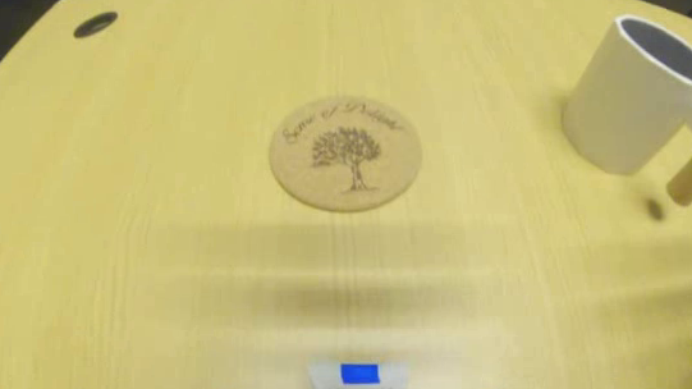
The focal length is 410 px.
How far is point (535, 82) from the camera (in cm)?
29.3
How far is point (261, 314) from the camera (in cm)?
18.9
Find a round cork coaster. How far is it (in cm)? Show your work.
Location: (344, 145)
Edges: (270, 153), (420, 153)
Span in pixels = 420 − 270 = 150 px
True span ≈ 9.0 cm
Distance from the camera = focal length × true span / span in pixels = 410 × 9.0 / 150 = 24.6 cm
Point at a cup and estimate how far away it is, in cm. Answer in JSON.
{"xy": [646, 85], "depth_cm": 18.6}
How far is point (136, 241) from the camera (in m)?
0.203
